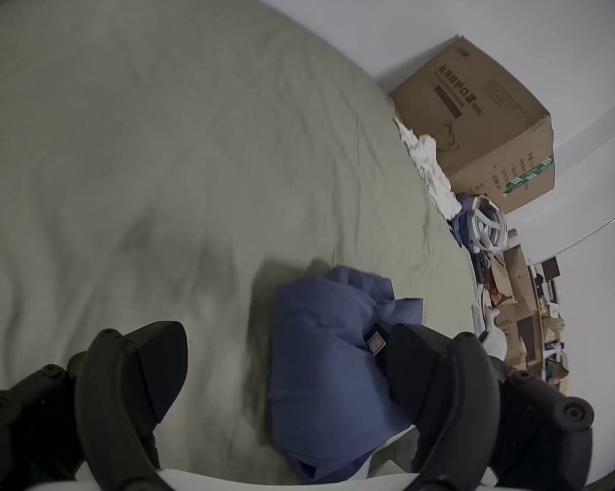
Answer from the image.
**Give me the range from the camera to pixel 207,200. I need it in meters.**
It's roughly 0.188 meters from the lens.

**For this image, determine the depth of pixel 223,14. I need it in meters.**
I'd estimate 0.329 meters.

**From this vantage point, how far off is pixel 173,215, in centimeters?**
16.4 centimeters or so.

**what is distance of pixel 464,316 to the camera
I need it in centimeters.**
Its depth is about 52.6 centimeters.

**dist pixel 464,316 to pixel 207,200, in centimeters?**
I'd say 64.6 centimeters.

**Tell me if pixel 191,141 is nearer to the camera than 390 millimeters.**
Yes.

